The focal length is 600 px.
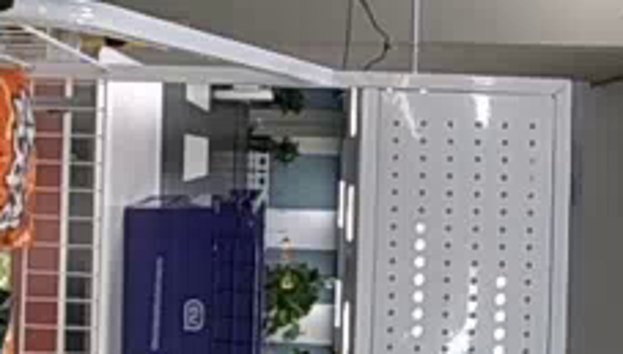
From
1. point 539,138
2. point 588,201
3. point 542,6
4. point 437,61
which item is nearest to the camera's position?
point 539,138

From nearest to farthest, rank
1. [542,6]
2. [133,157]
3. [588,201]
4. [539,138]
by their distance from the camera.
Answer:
[539,138], [133,157], [542,6], [588,201]

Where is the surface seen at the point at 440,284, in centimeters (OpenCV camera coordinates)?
(11.9, 10.0, 57.9)

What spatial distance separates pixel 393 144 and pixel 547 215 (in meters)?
0.157

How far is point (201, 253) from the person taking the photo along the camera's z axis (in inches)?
55.04

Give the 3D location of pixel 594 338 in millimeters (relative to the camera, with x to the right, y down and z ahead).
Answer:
(1353, 779, 3070)

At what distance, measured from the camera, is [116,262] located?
1.369m

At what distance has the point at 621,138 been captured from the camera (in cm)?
283.7

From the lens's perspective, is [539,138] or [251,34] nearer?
[539,138]

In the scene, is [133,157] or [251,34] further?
[251,34]

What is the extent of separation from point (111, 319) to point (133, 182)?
0.333m

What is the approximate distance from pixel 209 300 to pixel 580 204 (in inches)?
95.46

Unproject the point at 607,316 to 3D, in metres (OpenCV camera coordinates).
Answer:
(1.359, 0.644, 2.941)

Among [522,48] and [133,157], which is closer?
[133,157]

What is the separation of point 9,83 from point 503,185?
1.458ft

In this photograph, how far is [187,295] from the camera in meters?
1.407

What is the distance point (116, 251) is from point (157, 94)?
499 mm

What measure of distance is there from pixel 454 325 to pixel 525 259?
9.1 centimetres

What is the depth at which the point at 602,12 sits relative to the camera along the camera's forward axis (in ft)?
7.342

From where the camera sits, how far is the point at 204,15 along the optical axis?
222.8 centimetres

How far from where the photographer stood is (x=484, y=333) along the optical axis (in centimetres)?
58.5

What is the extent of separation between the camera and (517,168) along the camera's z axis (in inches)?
22.78

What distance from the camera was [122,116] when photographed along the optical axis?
4.513ft
